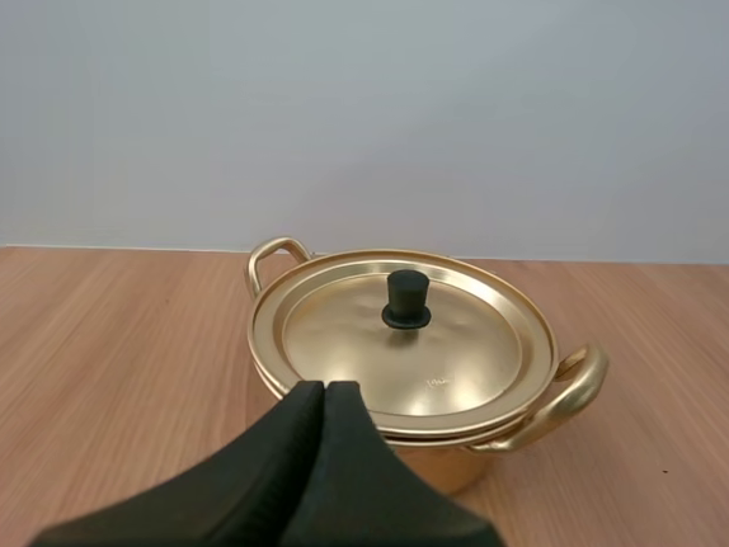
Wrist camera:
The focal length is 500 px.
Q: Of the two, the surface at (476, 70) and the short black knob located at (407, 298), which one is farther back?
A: the surface at (476, 70)
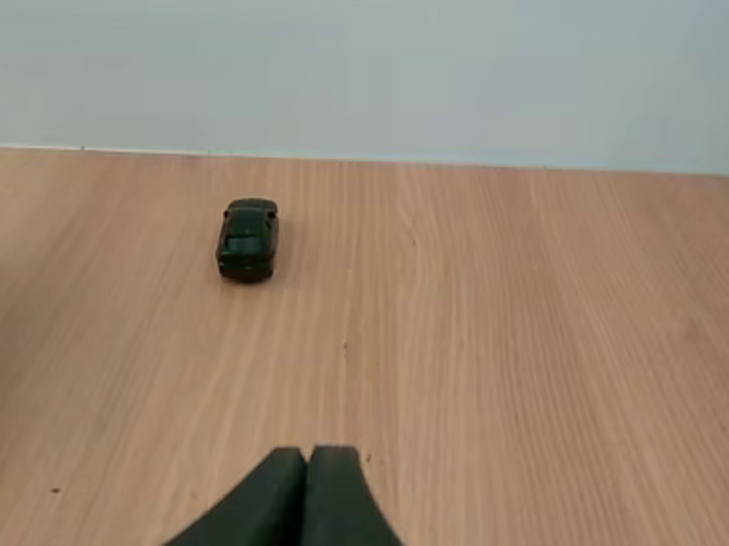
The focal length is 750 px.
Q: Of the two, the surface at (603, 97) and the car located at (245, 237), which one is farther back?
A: the surface at (603, 97)
